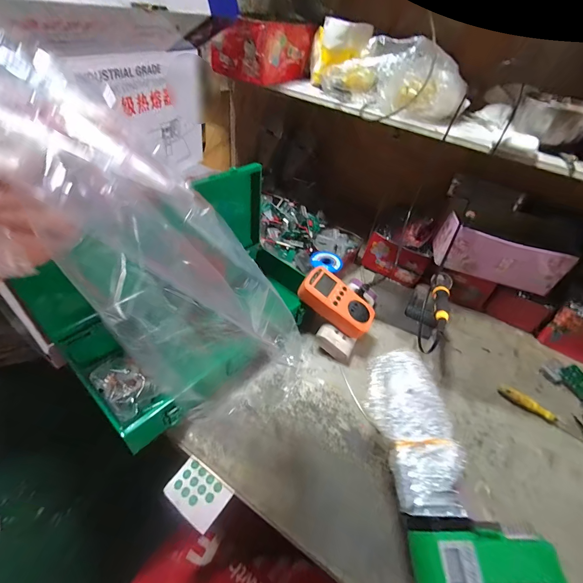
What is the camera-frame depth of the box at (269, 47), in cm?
58.1
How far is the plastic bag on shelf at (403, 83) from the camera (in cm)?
48.2
